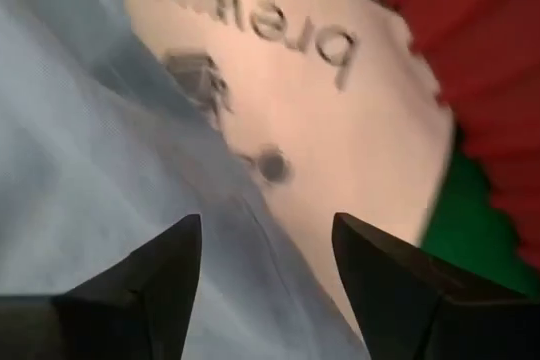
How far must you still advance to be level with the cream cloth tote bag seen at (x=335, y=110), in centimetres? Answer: 8.0 centimetres ahead.
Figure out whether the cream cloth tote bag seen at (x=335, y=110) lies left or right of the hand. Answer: Right for the cream cloth tote bag seen at (x=335, y=110).
